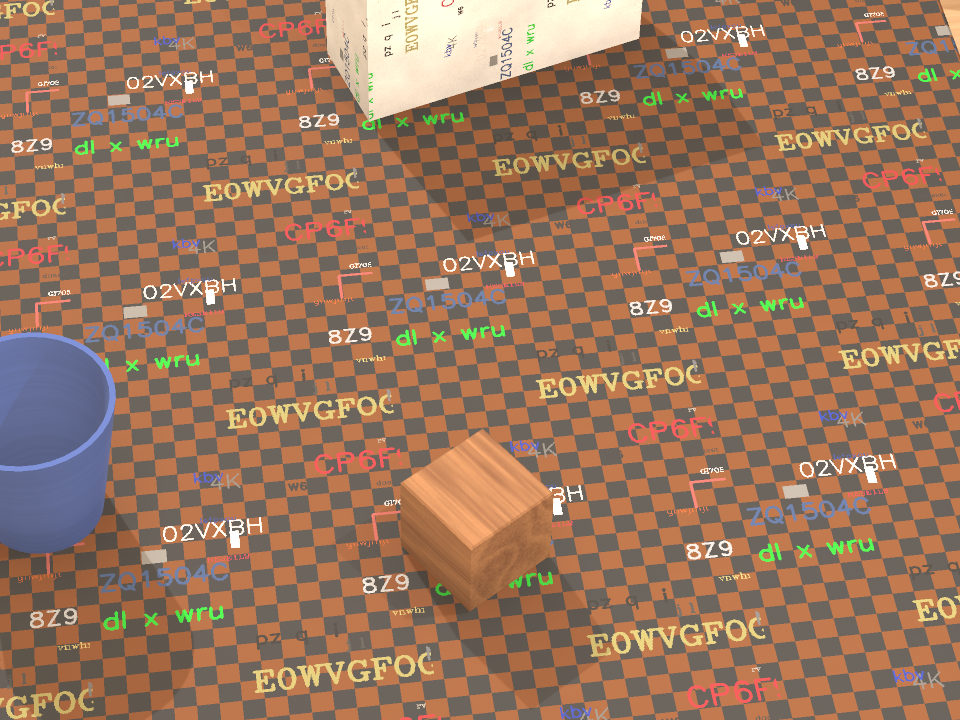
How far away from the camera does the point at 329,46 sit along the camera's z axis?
1562 mm

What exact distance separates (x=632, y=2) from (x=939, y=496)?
0.366 metres

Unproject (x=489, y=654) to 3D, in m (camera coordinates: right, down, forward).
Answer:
(0.005, 0.143, 1.301)

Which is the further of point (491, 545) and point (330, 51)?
point (330, 51)

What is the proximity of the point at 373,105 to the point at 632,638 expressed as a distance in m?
0.380

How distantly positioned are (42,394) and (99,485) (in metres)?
0.059

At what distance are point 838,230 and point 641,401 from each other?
16.9 centimetres

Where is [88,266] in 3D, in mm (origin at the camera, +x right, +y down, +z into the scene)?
(-213, -51, 1460)

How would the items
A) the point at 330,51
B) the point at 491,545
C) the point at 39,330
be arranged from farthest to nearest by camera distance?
the point at 330,51, the point at 39,330, the point at 491,545

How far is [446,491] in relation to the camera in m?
1.298

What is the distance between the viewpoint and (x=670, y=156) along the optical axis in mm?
1522

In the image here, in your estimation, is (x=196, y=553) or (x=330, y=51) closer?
(x=196, y=553)

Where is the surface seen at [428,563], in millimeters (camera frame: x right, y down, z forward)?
(-25, 101, 1326)

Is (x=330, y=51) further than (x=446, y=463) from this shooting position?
Yes

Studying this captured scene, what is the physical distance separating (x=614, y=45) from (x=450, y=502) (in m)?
0.392

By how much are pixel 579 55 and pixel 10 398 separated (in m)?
0.423

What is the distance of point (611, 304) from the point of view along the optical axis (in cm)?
144.9

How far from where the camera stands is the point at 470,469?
1307 millimetres

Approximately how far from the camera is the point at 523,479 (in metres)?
1.304

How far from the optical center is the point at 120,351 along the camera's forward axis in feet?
4.662

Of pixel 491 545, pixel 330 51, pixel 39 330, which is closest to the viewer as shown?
pixel 491 545

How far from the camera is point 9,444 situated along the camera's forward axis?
135.5 cm

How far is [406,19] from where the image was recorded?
1488mm
